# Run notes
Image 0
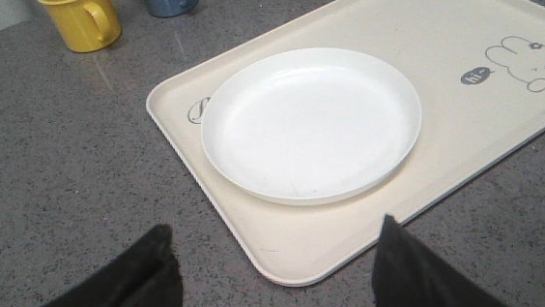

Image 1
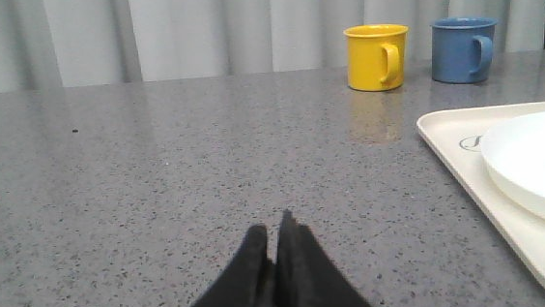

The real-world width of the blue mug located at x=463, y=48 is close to 7.1 cm.
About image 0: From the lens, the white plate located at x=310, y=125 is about 41.0 cm away.
